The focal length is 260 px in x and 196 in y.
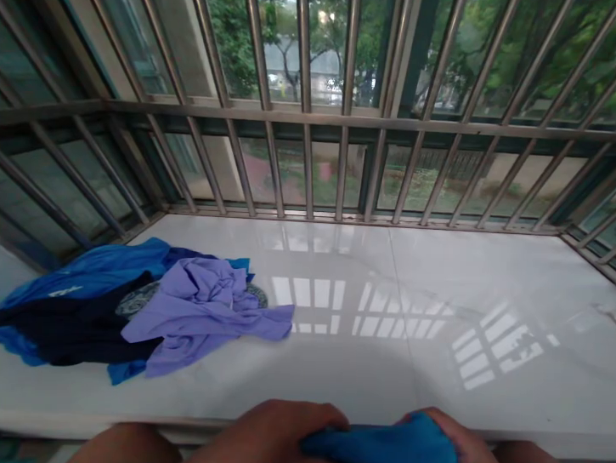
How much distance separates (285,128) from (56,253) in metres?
0.732

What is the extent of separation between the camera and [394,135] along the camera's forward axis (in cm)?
73.4

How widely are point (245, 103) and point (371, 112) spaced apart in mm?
328

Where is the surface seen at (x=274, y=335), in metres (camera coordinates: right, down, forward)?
(-0.063, 0.277, 0.546)

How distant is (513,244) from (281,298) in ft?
3.707

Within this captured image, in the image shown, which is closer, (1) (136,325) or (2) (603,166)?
(1) (136,325)

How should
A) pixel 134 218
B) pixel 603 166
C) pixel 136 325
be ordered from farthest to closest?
pixel 134 218 → pixel 603 166 → pixel 136 325

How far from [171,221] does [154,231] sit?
0.072m

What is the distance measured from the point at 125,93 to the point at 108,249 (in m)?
0.523

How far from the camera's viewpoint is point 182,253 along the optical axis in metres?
0.778

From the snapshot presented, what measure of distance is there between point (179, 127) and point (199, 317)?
2.242 ft

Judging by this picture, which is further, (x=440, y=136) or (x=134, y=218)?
(x=134, y=218)

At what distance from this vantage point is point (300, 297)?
1434 millimetres

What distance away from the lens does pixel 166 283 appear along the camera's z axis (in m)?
0.539

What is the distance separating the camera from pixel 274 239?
1059 millimetres

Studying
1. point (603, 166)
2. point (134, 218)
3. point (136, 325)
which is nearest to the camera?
point (136, 325)

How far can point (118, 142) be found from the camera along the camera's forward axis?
0.815 meters

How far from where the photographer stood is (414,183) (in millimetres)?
4518

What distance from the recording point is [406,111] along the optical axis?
661mm

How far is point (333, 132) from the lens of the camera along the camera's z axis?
2.382ft

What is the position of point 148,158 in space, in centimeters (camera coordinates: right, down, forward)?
(-48.2, -29.6, 90.8)

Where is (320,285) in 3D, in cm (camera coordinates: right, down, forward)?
(7.0, 36.5, 134.2)

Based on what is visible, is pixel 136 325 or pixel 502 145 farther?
pixel 502 145
